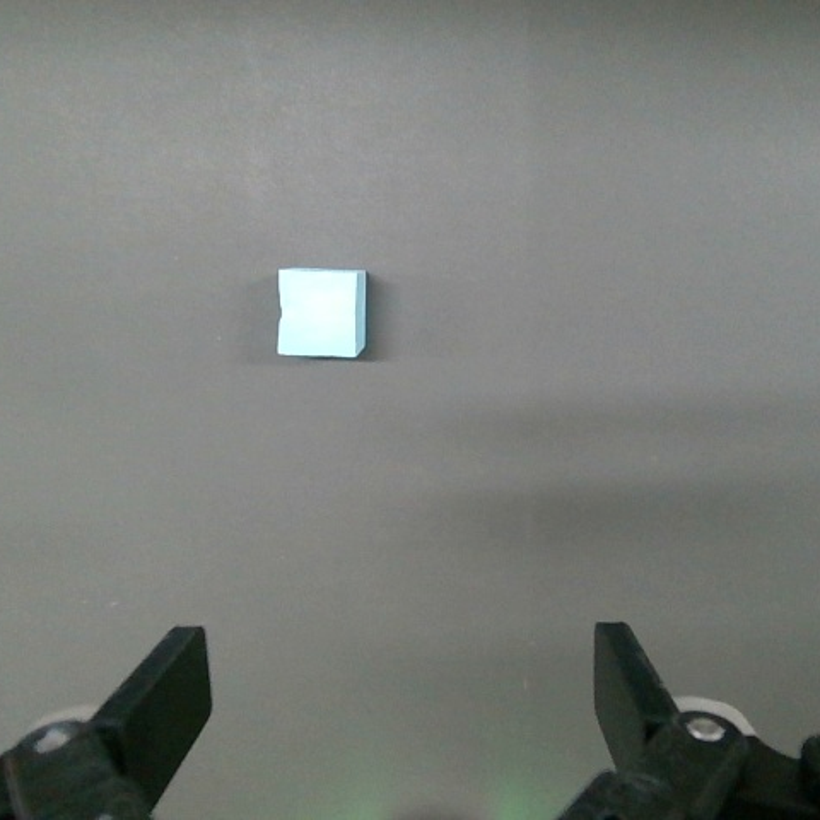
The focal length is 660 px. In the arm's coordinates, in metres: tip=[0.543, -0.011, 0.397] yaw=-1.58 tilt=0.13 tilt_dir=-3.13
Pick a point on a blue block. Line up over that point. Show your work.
Blue block: pixel (322, 299)
Spot straight below the gripper: (432, 388)
Offset right in the image ~ -0.080 m
Offset up in the image ~ 0.077 m
Image right, in the arm's axes = (cos(yaw), sin(yaw)) = (cos(-1.58), sin(-1.58)) = (-0.009, -1.000)
Image up, in the arm's axes = (-sin(yaw), cos(yaw)) = (1.000, -0.009)
Move = offset right * image right + offset up * image up = -0.080 * (-0.009, -1.000) + 0.077 * (1.000, -0.009) = (0.078, 0.079) m
New position = tip + move = (0.543, -0.011) + (0.078, 0.079) = (0.621, 0.068) m
Length of the move = sqrt(0.078**2 + 0.079**2) = 0.111 m
Lined up before moving (within 0.02 m)? 0.111 >= 0.02, so no
